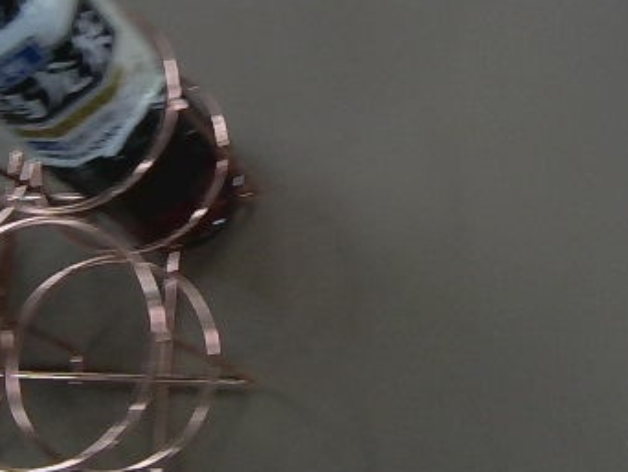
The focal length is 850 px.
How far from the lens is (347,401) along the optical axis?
0.38 metres

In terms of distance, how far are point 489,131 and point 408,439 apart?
14.8 cm

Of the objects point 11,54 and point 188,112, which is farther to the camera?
point 188,112

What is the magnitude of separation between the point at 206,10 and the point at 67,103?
186 mm

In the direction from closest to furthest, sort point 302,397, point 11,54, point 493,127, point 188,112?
point 11,54 < point 188,112 < point 302,397 < point 493,127

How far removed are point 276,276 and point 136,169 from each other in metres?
0.10

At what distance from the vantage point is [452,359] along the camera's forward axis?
0.38 metres

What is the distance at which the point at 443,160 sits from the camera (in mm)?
406

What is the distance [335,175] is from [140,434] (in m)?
0.15

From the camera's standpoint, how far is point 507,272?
384 mm

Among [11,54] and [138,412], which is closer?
[11,54]

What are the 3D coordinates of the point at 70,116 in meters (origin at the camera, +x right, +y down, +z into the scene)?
(-0.083, -0.041, 0.292)

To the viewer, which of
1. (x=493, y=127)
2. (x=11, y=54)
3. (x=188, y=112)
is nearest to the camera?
(x=11, y=54)

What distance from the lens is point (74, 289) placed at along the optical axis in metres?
0.41

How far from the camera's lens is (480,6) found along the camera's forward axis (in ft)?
1.41

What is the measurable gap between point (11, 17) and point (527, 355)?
0.25m

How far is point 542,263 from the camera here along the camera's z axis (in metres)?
0.38

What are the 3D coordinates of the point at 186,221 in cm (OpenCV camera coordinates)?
(-5.7, -0.7, 38.4)

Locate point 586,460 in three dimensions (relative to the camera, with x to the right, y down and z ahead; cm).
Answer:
(11.2, 9.2, 35.5)

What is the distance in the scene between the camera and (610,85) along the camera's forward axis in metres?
0.40

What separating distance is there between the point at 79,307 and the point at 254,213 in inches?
3.68

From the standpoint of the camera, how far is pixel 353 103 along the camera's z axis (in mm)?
422

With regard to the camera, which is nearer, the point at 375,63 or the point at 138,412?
the point at 138,412
